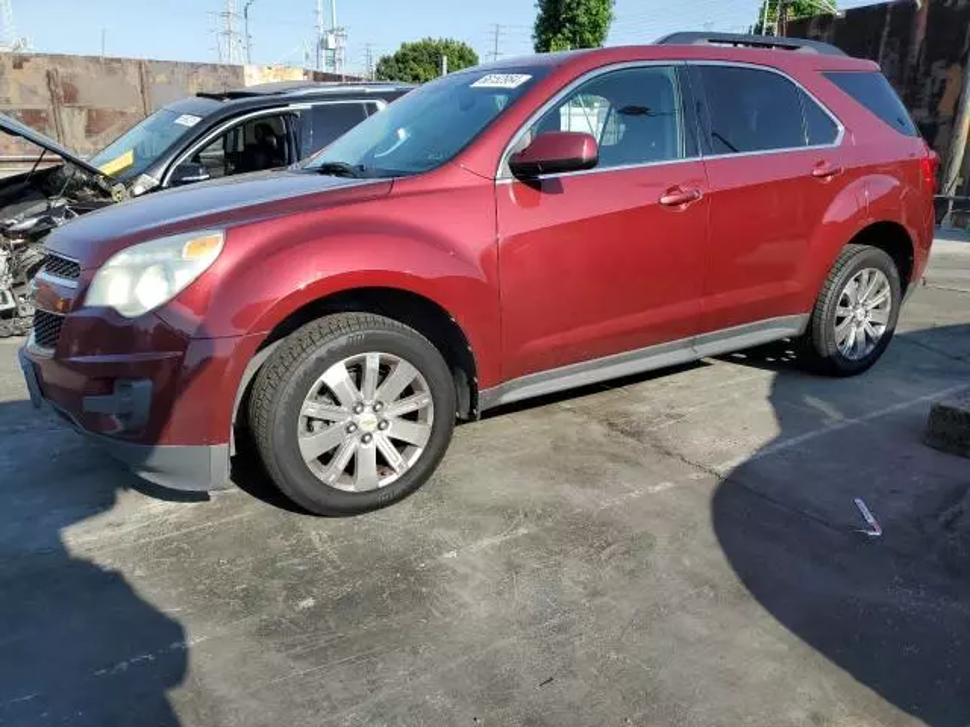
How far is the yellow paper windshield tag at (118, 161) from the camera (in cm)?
621.5
